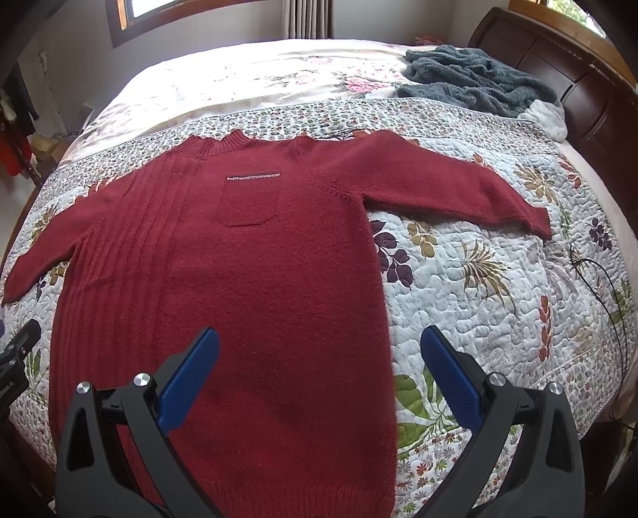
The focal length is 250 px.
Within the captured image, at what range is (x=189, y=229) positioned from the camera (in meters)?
0.287

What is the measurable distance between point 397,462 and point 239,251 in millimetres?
286

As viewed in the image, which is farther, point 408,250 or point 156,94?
point 156,94

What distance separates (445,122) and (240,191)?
18.03 inches

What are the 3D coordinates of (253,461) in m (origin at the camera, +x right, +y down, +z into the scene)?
(-0.058, 0.174, 0.155)

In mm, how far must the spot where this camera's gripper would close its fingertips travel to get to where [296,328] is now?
112

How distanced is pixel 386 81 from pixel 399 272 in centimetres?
66.3

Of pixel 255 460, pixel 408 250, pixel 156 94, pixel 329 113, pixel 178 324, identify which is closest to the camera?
pixel 255 460

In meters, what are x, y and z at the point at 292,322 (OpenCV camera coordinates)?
(-0.027, 0.060, 0.237)

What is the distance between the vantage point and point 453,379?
0.079 m

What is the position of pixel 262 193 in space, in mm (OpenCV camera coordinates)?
(-79, -95, 328)

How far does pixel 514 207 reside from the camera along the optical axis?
299 millimetres

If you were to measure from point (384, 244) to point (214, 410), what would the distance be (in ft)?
0.814

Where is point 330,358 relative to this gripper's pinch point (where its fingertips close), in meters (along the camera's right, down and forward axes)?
(0.009, 0.054, 0.086)

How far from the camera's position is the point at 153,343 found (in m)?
0.213

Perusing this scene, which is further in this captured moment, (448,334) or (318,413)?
(448,334)

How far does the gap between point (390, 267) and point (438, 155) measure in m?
0.251

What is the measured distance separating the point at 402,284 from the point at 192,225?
0.886ft

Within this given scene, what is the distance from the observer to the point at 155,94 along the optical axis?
24.16 inches

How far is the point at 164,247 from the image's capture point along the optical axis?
10.68 inches

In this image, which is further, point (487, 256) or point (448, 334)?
point (487, 256)

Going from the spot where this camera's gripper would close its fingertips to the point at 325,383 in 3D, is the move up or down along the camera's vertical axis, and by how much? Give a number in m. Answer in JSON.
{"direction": "down", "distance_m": 0.074}

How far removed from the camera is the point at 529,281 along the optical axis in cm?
25.2

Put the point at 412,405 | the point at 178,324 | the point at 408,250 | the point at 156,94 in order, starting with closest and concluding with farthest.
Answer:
the point at 412,405, the point at 178,324, the point at 408,250, the point at 156,94

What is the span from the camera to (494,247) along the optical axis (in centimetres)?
28.4

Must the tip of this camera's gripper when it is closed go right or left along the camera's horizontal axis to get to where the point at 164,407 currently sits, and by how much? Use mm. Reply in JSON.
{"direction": "left", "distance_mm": 54}

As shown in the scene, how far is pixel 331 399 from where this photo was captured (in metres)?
0.194
